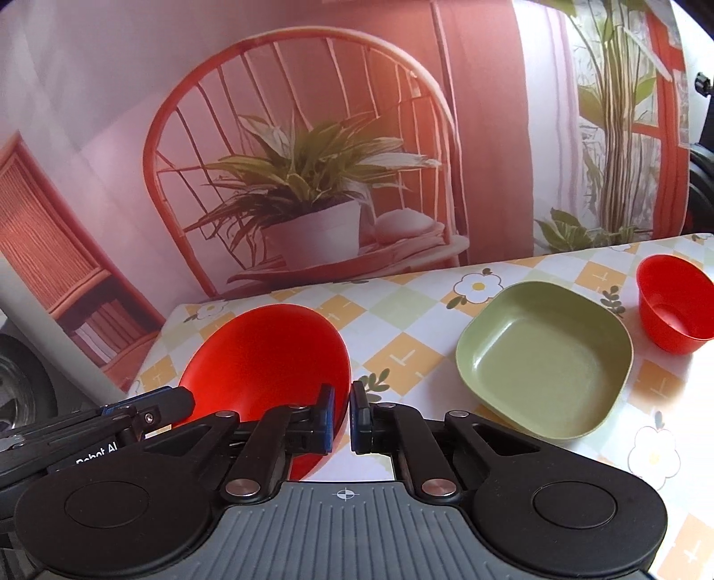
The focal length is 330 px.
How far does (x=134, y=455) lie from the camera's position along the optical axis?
6.0 centimetres

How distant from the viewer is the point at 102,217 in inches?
14.86

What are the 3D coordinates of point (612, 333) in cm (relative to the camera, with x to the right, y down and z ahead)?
(23.6, 1.9, 21.9)

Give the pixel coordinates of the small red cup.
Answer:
(674, 308)

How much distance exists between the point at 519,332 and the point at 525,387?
0.06 m

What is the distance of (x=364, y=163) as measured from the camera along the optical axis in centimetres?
38.9

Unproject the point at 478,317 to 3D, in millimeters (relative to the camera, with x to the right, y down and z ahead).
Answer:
(120, 5, 275)

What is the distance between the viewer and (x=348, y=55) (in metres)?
0.28

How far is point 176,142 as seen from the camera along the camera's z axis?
32.9cm

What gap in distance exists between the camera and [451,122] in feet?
1.14

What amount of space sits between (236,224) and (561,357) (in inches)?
16.54

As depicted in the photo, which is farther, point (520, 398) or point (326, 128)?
point (326, 128)

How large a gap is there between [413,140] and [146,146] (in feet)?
1.09

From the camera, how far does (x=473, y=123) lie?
34.6 centimetres

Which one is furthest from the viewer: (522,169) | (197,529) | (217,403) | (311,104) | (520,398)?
(522,169)

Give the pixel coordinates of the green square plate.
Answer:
(545, 362)

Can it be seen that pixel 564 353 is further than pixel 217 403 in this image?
Yes

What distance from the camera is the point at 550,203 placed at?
0.41 metres

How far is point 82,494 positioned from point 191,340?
416 mm
